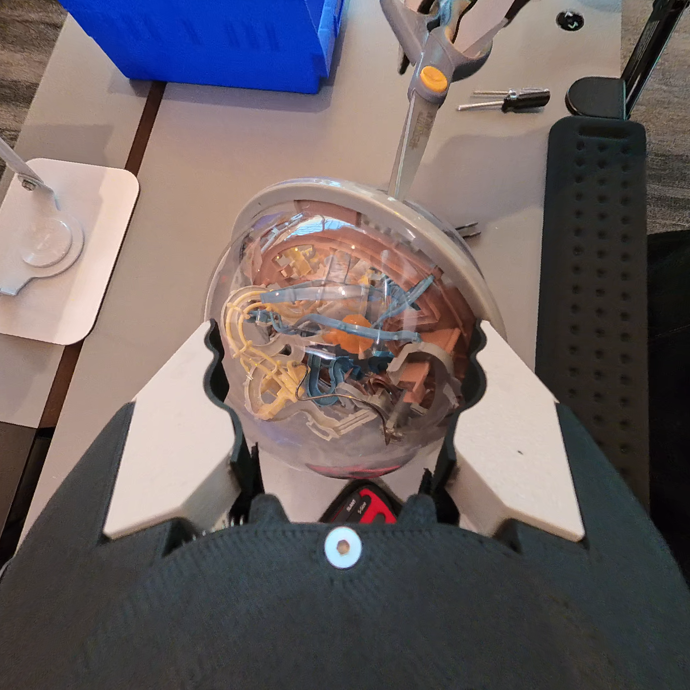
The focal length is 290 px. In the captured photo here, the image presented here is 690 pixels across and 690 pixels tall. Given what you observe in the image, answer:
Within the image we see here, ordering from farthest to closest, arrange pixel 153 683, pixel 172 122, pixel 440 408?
pixel 172 122 > pixel 440 408 > pixel 153 683

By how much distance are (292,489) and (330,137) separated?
0.416 m

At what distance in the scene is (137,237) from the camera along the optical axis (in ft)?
1.167

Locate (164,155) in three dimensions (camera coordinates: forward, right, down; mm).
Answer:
(375, -229, -241)

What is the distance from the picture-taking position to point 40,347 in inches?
13.23

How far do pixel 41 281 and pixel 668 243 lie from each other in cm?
74.9

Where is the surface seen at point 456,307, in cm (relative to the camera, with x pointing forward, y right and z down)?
(13.6, 5.2, -1.7)

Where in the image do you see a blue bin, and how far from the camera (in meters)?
(208, 37), 0.328 meters

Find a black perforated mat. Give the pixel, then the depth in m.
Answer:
[593, 260], 0.304 m

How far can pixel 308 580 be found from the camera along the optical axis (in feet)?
0.149

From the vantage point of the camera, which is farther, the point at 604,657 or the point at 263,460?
the point at 263,460

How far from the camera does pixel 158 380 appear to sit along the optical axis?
0.298 feet

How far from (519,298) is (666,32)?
14.52 inches

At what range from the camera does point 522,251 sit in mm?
331

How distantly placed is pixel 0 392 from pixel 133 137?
13.60 inches

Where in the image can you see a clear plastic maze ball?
(336, 335)

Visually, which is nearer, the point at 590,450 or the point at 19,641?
the point at 19,641

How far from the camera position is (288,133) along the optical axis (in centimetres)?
37.2

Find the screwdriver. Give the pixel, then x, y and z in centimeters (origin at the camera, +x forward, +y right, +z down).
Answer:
(517,100), at (35.1, 20.9, -29.4)

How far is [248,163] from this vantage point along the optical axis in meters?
0.367

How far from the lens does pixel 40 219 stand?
0.354 metres
